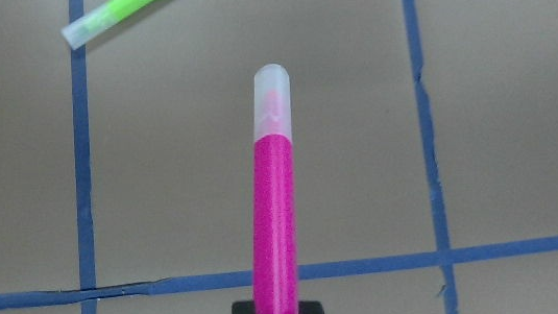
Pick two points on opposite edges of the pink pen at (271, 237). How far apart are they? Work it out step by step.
Real size ≈ 1.4 cm
Endpoints: (254, 238), (294, 236)
Apparent size = sqrt((294 - 254)^2 + (238 - 236)^2) = 40 px
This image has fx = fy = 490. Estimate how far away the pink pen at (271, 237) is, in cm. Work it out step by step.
Distance = focal length * real size / apparent size = 490 * 1.4 / 40 = 17.1 cm
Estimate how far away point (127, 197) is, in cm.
32.0
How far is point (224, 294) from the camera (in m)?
0.315
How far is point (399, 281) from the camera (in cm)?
32.3
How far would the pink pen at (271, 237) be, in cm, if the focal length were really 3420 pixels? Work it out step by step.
Distance = focal length * real size / apparent size = 3420 * 1.4 / 40 = 119.7 cm
